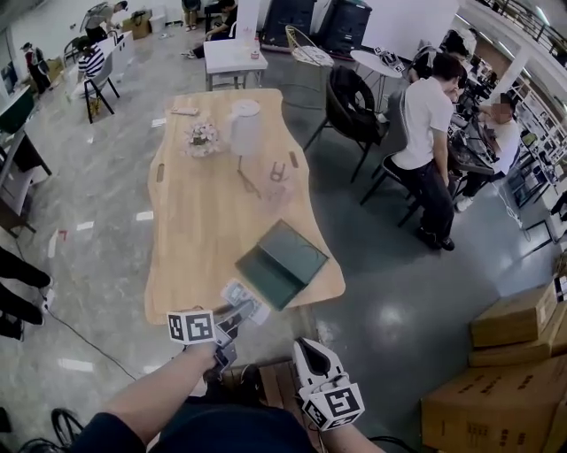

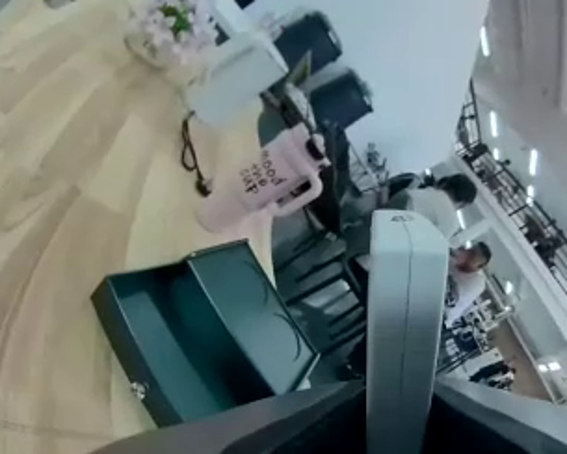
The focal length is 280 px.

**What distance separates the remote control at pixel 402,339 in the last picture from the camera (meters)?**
0.05 m

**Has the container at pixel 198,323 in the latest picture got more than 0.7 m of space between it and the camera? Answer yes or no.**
no

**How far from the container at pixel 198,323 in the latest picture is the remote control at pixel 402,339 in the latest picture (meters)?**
0.39 m

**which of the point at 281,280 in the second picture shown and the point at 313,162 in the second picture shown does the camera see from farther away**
the point at 281,280 in the second picture shown

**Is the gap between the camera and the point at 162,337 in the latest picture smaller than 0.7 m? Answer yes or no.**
yes

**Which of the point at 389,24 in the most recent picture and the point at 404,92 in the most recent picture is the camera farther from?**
the point at 404,92 in the most recent picture

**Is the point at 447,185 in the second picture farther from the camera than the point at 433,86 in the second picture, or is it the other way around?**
the point at 433,86 in the second picture

